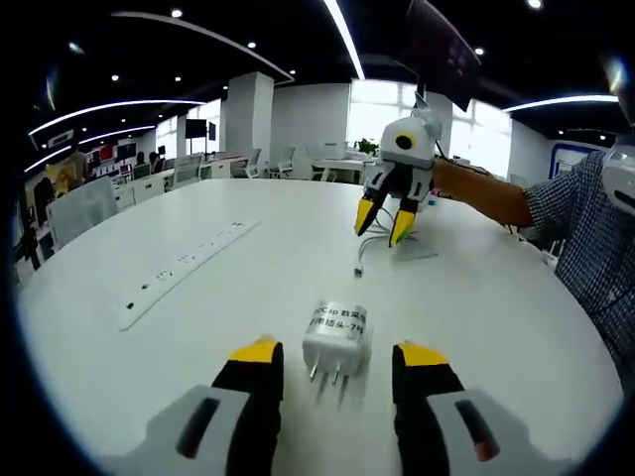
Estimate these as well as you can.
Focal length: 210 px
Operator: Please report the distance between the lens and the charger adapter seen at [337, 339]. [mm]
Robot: 114 millimetres, roughly.
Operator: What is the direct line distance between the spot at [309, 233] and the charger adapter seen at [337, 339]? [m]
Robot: Straight line: 0.238 metres.
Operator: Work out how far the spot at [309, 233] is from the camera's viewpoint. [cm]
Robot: About 33.7 centimetres.
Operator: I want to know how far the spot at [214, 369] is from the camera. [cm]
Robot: 11.6 centimetres from the camera.
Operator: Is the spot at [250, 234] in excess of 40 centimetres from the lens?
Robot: No.
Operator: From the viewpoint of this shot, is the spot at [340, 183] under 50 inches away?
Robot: Yes.
